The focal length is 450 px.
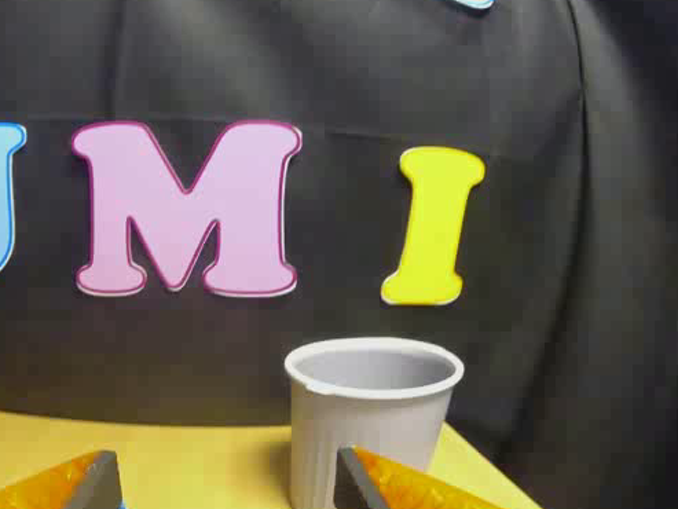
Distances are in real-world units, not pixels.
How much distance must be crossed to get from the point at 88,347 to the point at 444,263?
64.2 centimetres

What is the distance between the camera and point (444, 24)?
28.97 inches

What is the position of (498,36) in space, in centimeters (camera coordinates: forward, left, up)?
(76.5, -35.9, 49.6)

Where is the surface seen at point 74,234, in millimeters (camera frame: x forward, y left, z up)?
(606, 415, 39)

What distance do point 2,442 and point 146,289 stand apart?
1.446ft

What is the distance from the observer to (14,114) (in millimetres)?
545

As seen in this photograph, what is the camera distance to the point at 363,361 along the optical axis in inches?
24.68

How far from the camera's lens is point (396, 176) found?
730 mm

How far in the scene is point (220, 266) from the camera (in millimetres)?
676

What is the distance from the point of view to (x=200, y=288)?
0.68 meters

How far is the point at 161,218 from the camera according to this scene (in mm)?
640

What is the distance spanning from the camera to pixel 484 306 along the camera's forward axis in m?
0.81

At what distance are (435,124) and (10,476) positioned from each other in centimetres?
98.3

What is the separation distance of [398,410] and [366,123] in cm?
50.8

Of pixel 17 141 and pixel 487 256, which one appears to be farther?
pixel 487 256

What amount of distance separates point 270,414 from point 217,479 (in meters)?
0.19

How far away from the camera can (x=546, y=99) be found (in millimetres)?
788

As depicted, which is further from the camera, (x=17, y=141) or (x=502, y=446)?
(x=502, y=446)

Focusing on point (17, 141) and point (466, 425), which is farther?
point (466, 425)

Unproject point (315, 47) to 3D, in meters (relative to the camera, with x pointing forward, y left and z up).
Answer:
(0.680, 0.020, 0.400)

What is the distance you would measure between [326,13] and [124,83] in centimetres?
38.0
